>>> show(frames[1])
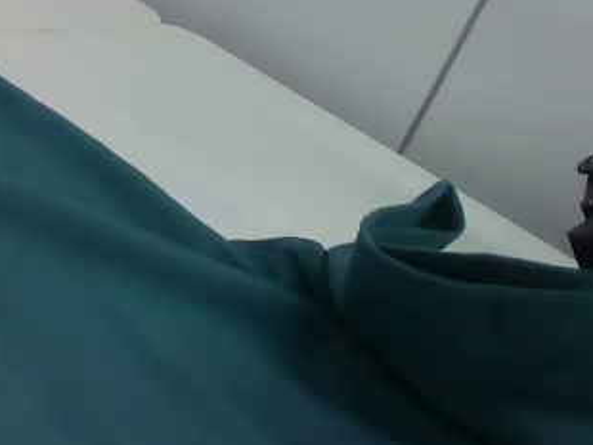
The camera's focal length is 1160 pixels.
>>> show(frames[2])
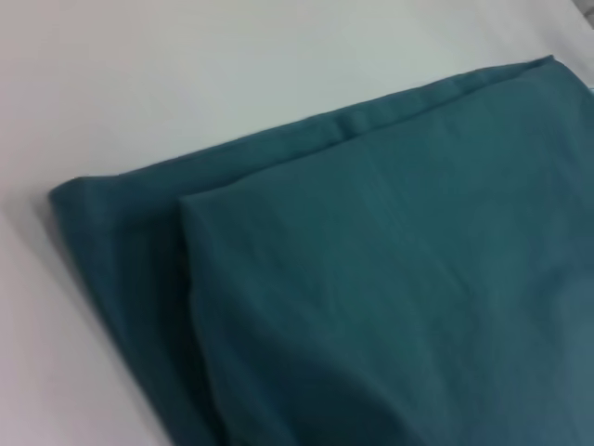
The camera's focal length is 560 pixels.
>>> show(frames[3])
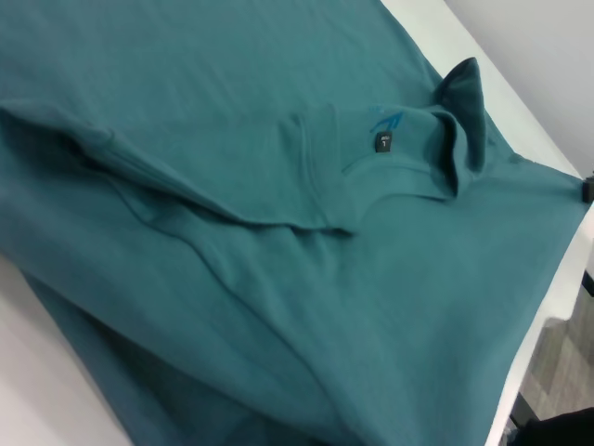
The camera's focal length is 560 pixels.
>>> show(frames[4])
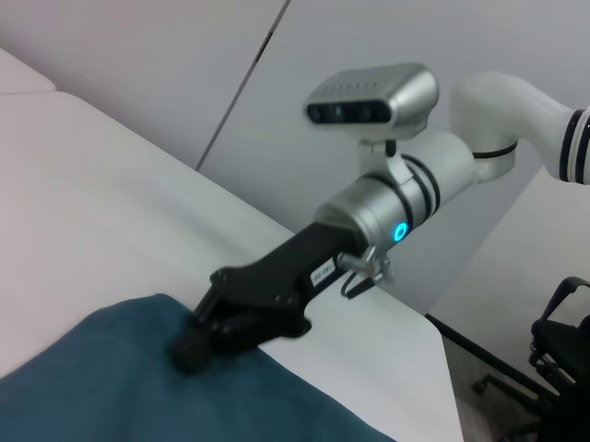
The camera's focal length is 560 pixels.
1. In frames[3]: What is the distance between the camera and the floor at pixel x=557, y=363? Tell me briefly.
220.6 cm or so.
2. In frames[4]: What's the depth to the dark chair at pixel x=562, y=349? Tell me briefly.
The depth is 209.8 cm.
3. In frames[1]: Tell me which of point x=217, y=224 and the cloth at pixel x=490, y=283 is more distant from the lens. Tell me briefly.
That would be point x=217, y=224.
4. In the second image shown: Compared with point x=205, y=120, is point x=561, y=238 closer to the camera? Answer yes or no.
No
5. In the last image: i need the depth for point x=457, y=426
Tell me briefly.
About 52.9 cm.
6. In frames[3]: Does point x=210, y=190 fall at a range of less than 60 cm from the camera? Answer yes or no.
Yes
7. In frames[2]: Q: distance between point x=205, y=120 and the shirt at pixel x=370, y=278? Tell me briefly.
They're about 10.7 cm apart.
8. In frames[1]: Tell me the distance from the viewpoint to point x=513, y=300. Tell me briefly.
Around 42.8 cm.
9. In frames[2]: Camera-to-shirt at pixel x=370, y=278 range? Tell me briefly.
It's about 26.5 cm away.
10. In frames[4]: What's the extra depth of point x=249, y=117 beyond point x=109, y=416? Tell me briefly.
44.4 cm more distance.
